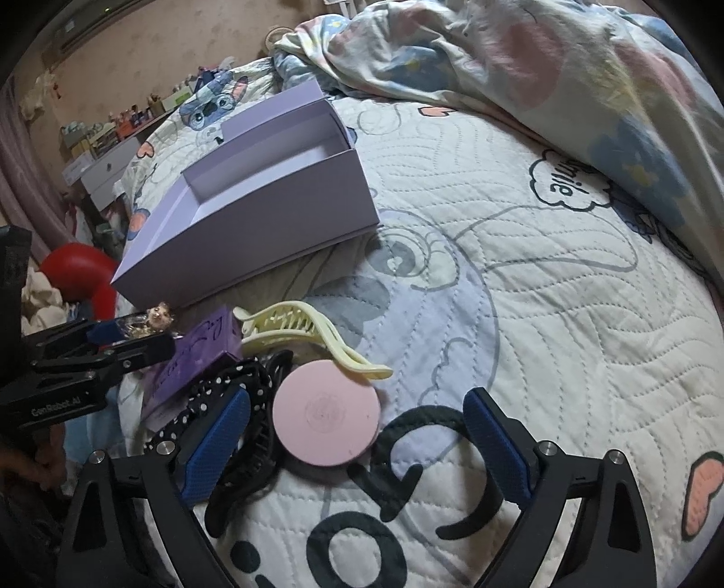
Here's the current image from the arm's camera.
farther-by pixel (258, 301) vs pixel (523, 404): 7.4 cm
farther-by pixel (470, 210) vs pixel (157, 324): 3.0 cm
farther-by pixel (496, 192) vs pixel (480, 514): 10.4 cm
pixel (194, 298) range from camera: 19.7 cm
